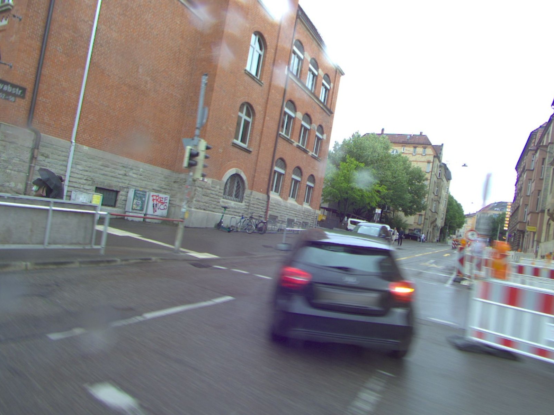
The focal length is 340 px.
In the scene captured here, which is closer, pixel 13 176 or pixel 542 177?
pixel 13 176

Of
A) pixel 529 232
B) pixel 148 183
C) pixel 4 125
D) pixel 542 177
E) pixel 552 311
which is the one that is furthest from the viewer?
pixel 529 232

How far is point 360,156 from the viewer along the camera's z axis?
4838 centimetres

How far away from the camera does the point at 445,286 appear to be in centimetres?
1038

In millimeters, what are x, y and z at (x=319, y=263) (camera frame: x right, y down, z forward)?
(515, 643, 4049)

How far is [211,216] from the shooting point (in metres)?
19.1

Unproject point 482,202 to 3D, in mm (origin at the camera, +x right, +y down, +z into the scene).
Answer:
(3194, -79, 5115)

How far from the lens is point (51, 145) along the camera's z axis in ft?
45.5

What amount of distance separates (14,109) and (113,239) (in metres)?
5.95

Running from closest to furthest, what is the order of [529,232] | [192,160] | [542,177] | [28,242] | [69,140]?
[28,242] < [192,160] < [69,140] < [542,177] < [529,232]

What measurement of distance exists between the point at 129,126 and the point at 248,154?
283 inches

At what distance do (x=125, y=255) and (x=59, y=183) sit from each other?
439 centimetres

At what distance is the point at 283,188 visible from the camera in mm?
25374

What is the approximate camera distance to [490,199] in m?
4.83

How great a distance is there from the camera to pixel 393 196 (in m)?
47.0

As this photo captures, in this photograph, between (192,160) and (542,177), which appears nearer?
(192,160)

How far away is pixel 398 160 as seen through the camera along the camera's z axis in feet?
160

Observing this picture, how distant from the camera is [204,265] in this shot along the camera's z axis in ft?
30.3

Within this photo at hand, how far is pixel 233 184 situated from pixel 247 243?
6.74 metres

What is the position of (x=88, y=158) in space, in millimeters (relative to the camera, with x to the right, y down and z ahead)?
(-7923, -1988, 15040)

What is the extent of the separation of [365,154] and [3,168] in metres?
38.9

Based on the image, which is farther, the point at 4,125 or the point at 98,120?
the point at 98,120

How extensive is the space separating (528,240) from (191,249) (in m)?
45.4
